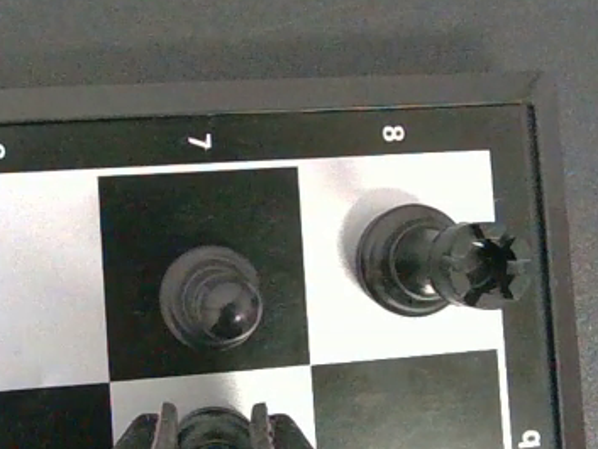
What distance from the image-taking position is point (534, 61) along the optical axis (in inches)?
5.32

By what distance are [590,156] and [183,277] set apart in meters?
0.09

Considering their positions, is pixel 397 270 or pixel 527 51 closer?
pixel 397 270

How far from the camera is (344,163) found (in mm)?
109

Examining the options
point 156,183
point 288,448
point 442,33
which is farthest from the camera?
point 442,33

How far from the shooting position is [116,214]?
9.9 cm

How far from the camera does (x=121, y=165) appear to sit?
0.328 ft

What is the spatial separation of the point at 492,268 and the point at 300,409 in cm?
3.8

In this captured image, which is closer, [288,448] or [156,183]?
[288,448]

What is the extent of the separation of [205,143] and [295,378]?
4.0cm

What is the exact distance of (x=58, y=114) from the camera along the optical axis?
0.10 meters

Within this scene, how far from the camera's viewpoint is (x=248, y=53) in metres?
0.12

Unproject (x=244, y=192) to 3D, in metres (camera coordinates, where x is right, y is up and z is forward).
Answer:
(-0.009, 0.005, 0.104)

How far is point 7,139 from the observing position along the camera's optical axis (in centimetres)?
9.6

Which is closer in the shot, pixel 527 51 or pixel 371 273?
pixel 371 273

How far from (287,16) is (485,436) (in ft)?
0.26

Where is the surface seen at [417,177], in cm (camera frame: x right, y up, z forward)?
(1.9, 0.8, 11.1)

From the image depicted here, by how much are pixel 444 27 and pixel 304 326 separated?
65 millimetres

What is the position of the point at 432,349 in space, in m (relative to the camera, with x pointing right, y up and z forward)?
(0.021, -0.020, 0.111)

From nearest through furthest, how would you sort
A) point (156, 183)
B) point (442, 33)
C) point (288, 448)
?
point (288, 448) → point (156, 183) → point (442, 33)

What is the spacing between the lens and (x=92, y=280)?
0.10 m

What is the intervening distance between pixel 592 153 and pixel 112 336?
9.9cm

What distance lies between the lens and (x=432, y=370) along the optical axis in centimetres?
11.1
